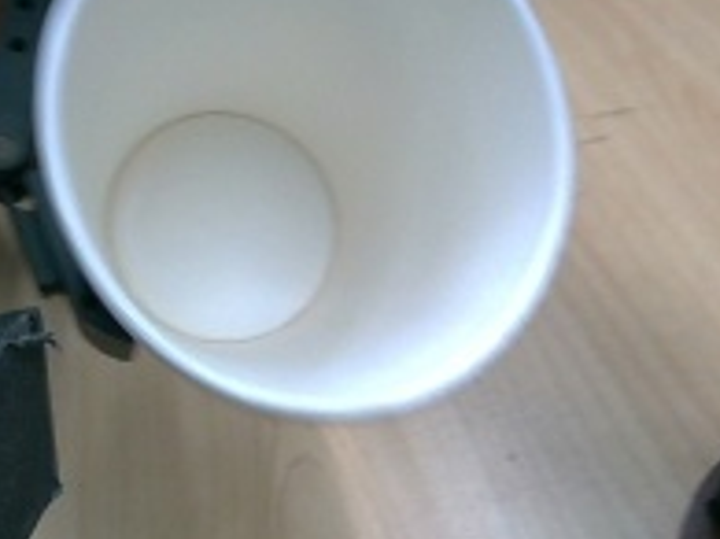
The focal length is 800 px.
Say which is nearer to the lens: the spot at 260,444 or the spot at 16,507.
Of the spot at 260,444 and the spot at 16,507, the one in front from the camera's view is the spot at 16,507.

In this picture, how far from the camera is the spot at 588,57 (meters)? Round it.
The range from the camera to the spot at 588,57 is 0.45 m.

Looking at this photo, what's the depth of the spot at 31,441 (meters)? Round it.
From where the picture was taken, the spot at 31,441 is about 0.09 m away.

